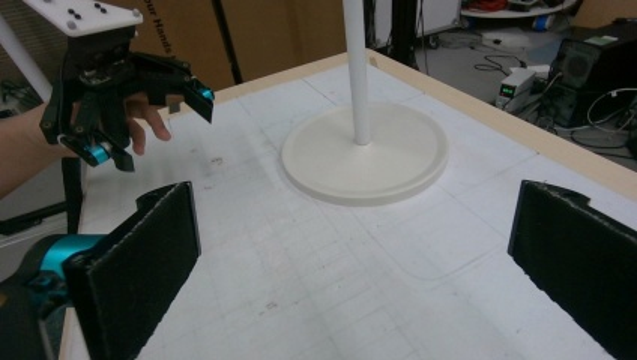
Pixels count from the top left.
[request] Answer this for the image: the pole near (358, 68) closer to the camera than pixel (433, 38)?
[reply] Yes.
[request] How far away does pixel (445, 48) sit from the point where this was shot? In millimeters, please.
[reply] 2345 mm.
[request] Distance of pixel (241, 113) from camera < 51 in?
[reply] Yes.
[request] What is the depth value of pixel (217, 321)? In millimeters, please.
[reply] 267 mm.
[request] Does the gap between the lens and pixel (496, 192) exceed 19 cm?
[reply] Yes.
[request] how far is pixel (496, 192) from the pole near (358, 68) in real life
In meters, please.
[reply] 0.195 m.
